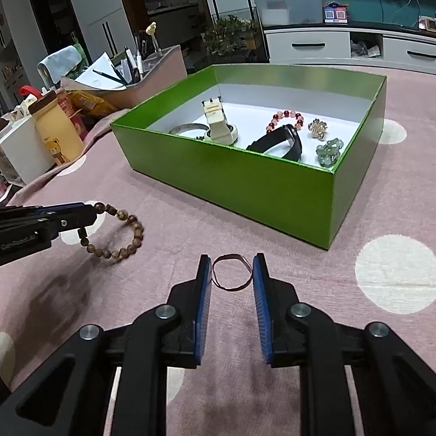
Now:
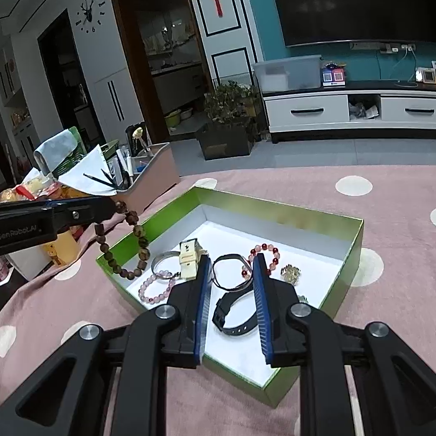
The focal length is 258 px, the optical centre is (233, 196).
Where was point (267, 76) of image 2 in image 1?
[268, 10]
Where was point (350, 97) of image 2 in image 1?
[352, 34]
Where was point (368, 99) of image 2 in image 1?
[370, 39]
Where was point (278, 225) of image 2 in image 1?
[300, 91]
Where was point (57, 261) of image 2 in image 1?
[61, 160]
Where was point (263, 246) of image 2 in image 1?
[286, 113]
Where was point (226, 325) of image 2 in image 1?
hidden
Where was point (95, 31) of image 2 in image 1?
out of view
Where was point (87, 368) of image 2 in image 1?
on the gripper
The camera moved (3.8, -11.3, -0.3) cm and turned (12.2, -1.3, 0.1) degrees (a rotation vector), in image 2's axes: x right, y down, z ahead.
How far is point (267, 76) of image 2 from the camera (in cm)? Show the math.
Same point in image 1: (268, 10)
Lens distortion: too large to triangulate
Estimated depth: about 165.1 cm
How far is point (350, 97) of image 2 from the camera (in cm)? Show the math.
Same point in image 1: (352, 34)
Lens distortion: too large to triangulate
Estimated depth: about 160.5 cm
